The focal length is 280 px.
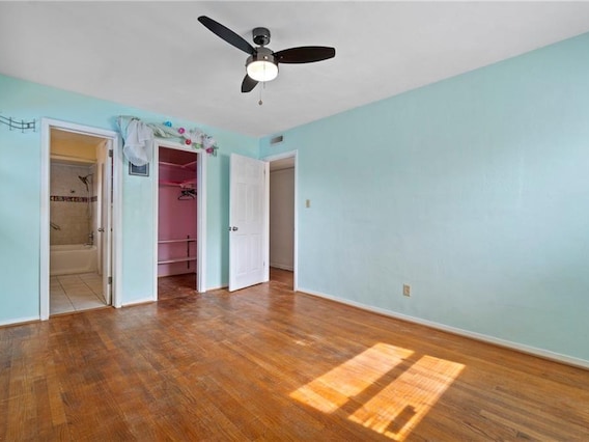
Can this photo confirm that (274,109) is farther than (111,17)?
Yes

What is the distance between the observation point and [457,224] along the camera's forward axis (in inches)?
110

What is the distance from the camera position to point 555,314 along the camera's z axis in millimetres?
2268

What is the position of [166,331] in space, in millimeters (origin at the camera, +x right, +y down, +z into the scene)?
(-1287, 1113, 2827)

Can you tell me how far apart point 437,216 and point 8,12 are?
12.8ft

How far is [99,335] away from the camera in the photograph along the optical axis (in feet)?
8.90

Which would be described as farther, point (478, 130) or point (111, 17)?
point (478, 130)

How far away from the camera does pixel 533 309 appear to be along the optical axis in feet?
7.75

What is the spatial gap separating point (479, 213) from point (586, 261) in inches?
31.8

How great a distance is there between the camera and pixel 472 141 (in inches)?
106

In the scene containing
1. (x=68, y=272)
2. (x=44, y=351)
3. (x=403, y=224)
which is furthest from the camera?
(x=68, y=272)

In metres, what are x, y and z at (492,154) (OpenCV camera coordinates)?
(1.83, -0.62, 2.58)

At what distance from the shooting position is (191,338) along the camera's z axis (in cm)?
266

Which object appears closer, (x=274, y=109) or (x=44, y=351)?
(x=44, y=351)

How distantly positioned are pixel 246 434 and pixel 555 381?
217 centimetres

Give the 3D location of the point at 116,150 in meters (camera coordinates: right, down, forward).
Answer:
(-2.23, -0.88, 3.53)

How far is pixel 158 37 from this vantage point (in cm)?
223

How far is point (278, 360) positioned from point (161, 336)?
1.23 meters

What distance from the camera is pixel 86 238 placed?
6.56 metres

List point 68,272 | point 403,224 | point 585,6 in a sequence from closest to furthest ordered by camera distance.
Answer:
point 585,6, point 403,224, point 68,272

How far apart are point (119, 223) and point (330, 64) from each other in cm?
308

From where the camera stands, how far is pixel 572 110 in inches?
86.2

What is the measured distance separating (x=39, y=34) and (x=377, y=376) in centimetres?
368
